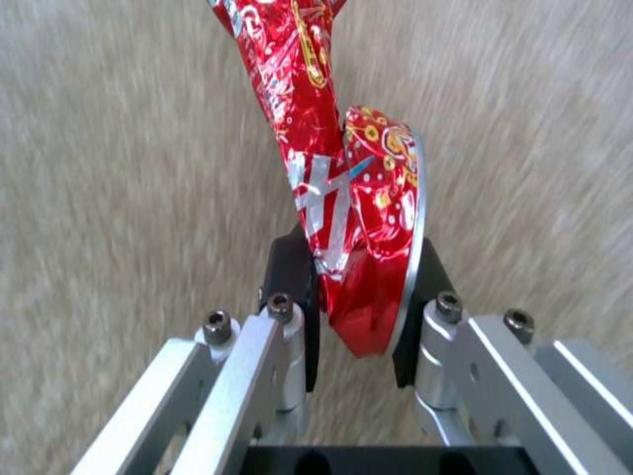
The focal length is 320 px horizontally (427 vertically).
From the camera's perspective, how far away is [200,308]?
0.186 metres

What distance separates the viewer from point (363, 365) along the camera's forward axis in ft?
0.618

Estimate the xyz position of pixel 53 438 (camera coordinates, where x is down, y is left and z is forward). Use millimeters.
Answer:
(82, 143, 171)

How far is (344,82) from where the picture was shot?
7.09 inches

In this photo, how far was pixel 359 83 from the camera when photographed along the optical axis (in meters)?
0.181

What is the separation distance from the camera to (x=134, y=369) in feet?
0.592

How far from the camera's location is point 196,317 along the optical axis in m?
0.187

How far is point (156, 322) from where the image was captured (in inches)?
7.27

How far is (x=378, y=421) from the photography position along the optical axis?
0.596ft

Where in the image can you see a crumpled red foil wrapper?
(342, 171)
